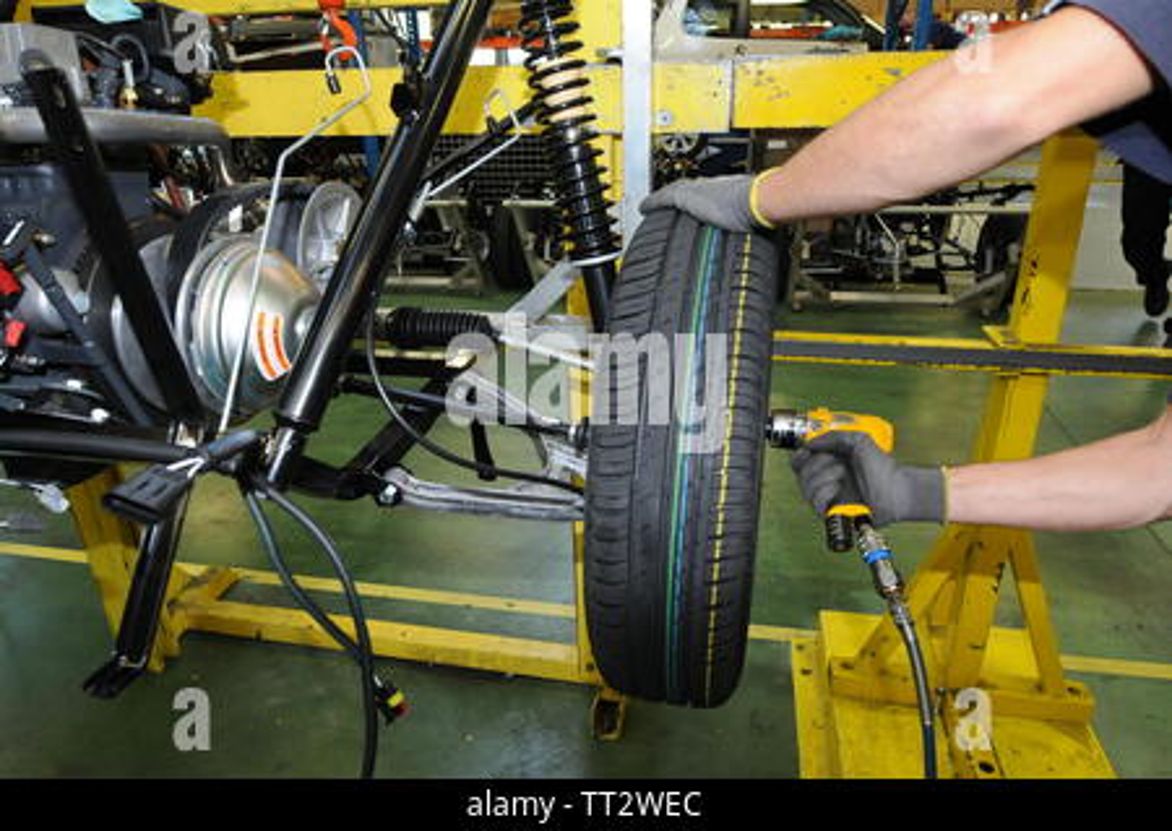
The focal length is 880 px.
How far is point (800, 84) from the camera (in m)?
1.192
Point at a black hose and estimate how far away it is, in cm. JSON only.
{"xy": [355, 616], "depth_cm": 86.5}
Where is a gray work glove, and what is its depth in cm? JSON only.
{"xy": [868, 480], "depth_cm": 100.2}
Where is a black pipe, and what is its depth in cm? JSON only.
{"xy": [110, 230], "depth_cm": 89.7}
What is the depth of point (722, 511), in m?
0.868
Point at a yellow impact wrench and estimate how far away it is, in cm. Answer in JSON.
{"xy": [821, 425], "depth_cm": 102.2}
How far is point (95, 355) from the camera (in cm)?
99.3
